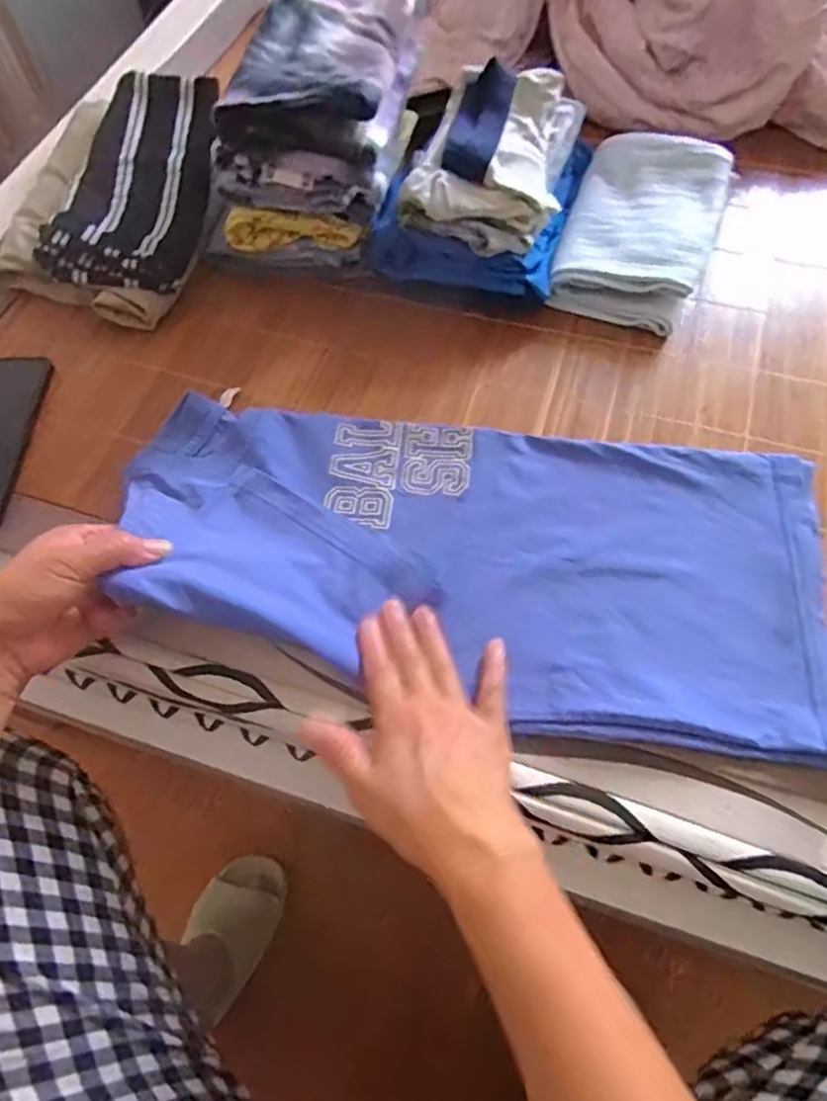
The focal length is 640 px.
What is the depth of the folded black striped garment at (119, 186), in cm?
58.8
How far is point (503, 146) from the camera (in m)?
0.518
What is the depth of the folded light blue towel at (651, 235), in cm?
57.5
